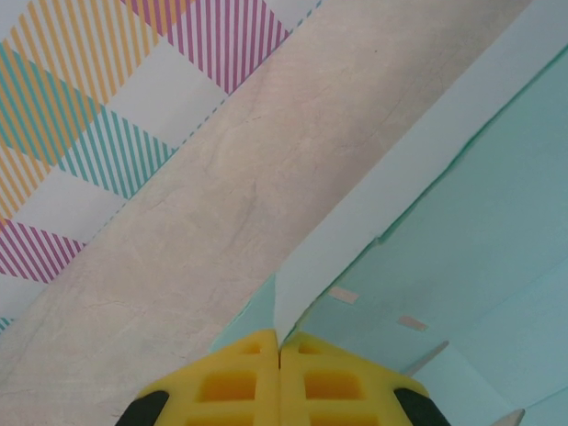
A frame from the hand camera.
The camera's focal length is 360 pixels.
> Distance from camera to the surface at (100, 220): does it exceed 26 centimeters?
yes
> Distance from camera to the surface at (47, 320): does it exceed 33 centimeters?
yes
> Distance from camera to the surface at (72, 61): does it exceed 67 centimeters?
no
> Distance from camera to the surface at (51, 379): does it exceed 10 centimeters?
yes
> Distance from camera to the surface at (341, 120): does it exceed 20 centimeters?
yes
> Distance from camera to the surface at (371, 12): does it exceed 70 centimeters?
no
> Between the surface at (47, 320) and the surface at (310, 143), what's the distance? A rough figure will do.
approx. 38 centimeters
